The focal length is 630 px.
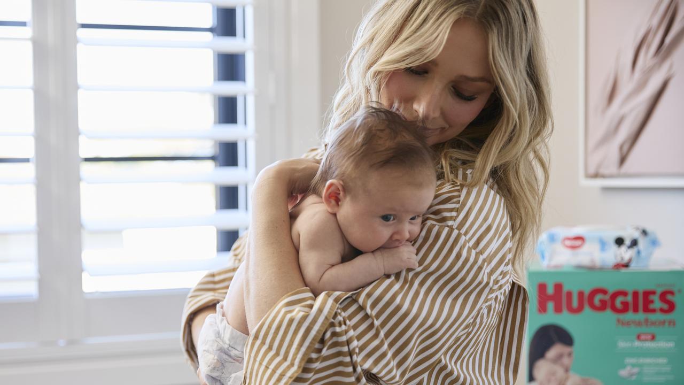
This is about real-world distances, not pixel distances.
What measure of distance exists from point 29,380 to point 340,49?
138cm

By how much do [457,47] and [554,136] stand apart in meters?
1.53

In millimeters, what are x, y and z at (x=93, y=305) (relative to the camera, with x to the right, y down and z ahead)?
(-748, 339, 1897)

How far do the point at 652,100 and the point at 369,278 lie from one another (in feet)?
5.20

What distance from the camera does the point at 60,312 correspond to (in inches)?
73.2

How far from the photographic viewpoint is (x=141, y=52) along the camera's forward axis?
1.91 m

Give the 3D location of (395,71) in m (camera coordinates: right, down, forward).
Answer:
(0.08, -0.18, 0.96)

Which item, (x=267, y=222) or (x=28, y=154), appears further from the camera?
(x=28, y=154)

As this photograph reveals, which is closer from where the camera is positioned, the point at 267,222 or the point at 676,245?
the point at 267,222

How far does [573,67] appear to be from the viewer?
7.47 ft

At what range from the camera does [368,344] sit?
0.77 m

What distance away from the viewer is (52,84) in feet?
5.99

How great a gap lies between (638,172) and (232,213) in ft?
4.36

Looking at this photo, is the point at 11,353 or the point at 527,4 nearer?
the point at 527,4

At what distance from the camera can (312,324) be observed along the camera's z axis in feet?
2.44

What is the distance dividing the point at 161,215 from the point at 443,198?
1.24 meters

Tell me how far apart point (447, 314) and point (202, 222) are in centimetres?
124

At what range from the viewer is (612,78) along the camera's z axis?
2123 mm

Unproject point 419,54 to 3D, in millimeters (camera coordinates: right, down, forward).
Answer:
(111, -199, 906)

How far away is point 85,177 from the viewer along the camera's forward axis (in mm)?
1851

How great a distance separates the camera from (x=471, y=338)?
93 cm
